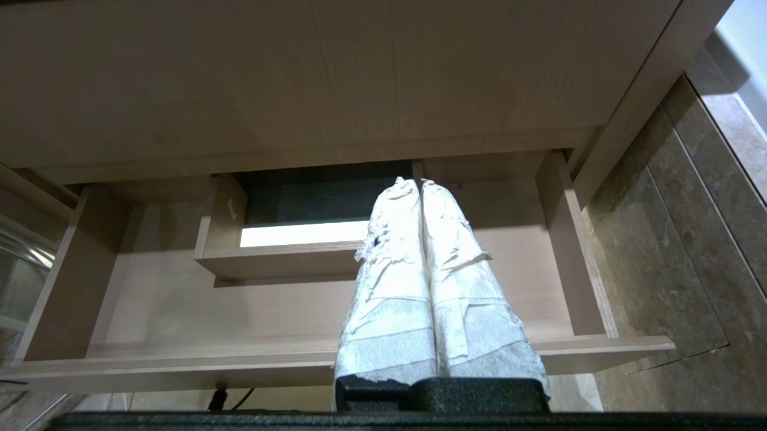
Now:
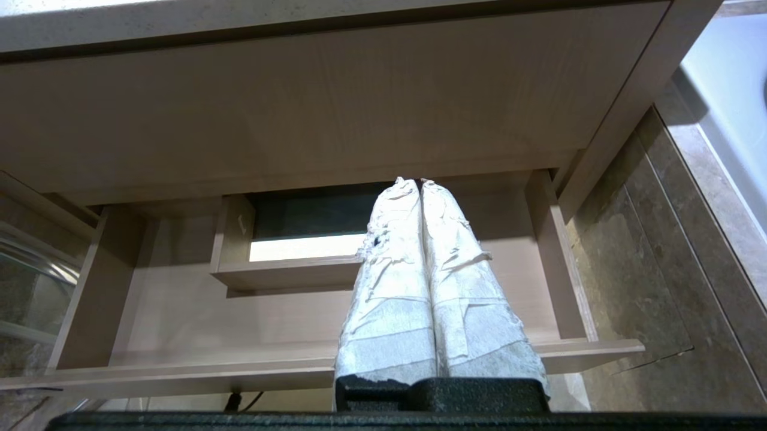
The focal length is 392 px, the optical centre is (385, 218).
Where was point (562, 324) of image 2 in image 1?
[576, 319]
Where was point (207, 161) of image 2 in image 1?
[190, 134]
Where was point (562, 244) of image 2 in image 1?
[578, 231]
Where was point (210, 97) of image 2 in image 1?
[189, 56]
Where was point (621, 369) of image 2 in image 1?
[639, 368]
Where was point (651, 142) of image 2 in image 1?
[681, 115]
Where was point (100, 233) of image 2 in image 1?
[79, 215]
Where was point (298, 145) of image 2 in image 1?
[289, 116]
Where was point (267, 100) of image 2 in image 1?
[253, 60]
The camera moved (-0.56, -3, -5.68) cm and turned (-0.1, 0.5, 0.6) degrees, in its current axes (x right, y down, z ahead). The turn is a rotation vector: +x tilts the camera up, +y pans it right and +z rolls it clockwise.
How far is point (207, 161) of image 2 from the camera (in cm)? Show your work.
Match in image 1: (190, 134)
Lens distortion: small
With the camera's turn undone = (190, 134) rotated by (0.1, -0.5, -0.6) degrees = (185, 135)
Shift in y = 135 - 161 = -26 px
Pixels from centre = 135 - 218 = -83 px
Depth = (focal length * move down - pixels from centre * move ahead) / shift = (392 * (-3) - (-83) * (-5.68)) / (-26) = (-1176 - 471.44) / (-26) = -1647.44 / (-26) = 63.4 cm
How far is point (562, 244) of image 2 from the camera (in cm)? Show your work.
Match in image 1: (578, 231)
Lens distortion: small
With the camera's turn undone = (578, 231) rotated by (0.1, -0.5, -0.6) degrees = (574, 228)
Shift in y = 228 - 244 = -16 px
Pixels from centre = 228 - 218 = 10 px
Depth = (focal length * move down - pixels from centre * move ahead) / shift = (392 * (-3) - 10 * (-5.68)) / (-16) = (-1176 - (-56.8)) / (-16) = -1119.2 / (-16) = 70.0 cm
